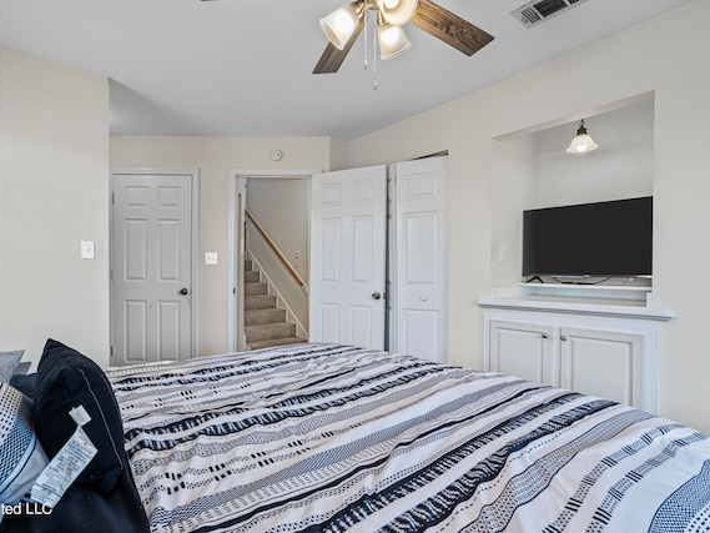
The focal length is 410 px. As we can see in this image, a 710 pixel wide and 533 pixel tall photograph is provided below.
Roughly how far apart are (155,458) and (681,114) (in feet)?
8.96

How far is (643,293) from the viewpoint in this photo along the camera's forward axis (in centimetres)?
247

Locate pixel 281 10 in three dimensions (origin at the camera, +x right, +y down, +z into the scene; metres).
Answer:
(-0.37, -1.29, 2.04)

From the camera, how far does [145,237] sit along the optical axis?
4.02 m

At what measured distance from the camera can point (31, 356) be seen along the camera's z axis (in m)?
2.41

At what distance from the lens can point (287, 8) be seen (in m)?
2.02

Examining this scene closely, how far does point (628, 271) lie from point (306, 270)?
3.80 m

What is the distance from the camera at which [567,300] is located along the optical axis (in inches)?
112

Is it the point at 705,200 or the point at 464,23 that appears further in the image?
the point at 705,200

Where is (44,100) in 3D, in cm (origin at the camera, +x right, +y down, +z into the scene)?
(-194, -104, 248)

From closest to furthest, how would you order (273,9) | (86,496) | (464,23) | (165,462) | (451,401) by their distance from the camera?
(86,496) < (165,462) < (451,401) < (464,23) < (273,9)

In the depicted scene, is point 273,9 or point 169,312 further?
point 169,312

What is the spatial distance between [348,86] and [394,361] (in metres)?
2.05

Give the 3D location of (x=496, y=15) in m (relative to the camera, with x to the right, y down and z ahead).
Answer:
(0.73, -1.30, 2.14)

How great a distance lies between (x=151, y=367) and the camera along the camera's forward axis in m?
1.77

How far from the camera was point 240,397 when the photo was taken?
141 centimetres

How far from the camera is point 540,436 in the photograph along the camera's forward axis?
3.46 ft

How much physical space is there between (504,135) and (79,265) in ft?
10.0

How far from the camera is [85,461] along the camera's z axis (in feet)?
2.54

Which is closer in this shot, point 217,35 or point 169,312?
point 217,35

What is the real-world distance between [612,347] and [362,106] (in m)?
2.46

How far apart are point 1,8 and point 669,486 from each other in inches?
125

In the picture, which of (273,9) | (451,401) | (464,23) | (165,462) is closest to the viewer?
(165,462)
